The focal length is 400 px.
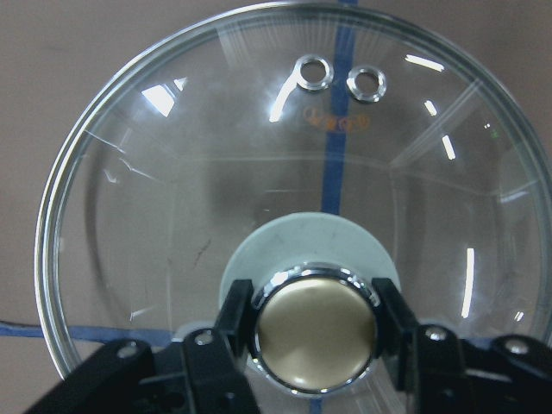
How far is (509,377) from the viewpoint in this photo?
0.315 feet

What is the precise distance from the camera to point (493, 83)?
0.180 metres

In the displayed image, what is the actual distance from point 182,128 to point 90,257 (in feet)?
0.289

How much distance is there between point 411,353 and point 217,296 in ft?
0.473

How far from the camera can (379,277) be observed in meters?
0.153

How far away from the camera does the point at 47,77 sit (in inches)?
8.01

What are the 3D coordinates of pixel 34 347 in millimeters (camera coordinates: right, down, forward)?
(-143, 81, 230)

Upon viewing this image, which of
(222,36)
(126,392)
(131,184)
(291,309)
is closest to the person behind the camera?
(126,392)

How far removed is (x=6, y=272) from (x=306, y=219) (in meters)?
0.178

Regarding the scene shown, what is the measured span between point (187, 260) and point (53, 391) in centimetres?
13.4

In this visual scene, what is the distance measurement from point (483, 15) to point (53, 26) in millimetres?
216

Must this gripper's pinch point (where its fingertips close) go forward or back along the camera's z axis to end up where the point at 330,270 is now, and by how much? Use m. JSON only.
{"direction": "back", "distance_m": 0.027}

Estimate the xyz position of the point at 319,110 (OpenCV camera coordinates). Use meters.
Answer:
(0.019, -0.049, 0.209)

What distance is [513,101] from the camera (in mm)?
180

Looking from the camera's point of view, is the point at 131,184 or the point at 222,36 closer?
the point at 222,36

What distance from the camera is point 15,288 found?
0.224 m

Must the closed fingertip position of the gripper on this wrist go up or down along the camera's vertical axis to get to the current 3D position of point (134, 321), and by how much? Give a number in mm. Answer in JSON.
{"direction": "down", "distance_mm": 27}

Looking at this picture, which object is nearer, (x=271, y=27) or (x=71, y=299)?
(x=271, y=27)

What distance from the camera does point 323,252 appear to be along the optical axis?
5.83 inches

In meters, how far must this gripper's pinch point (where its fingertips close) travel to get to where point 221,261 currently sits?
0.080

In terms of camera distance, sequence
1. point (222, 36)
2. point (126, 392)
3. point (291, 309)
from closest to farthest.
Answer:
1. point (126, 392)
2. point (291, 309)
3. point (222, 36)

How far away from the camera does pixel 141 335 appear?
0.759ft

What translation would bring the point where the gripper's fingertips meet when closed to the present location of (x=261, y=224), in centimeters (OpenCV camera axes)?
(-2.3, -2.8, 6.2)

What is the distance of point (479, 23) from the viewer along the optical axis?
205 mm

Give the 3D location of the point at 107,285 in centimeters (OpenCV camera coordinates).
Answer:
(-9.8, 4.5, 22.6)

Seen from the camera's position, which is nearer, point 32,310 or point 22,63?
point 22,63

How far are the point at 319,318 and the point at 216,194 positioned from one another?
0.109 m
